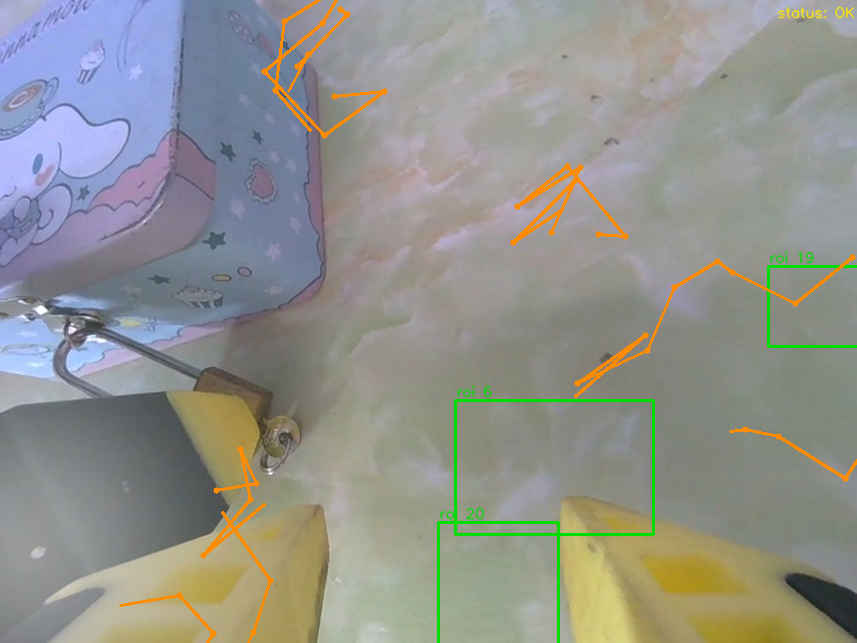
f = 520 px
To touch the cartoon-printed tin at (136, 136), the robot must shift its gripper 3.6 in left, 2.3 in up and 3.7 in forward.
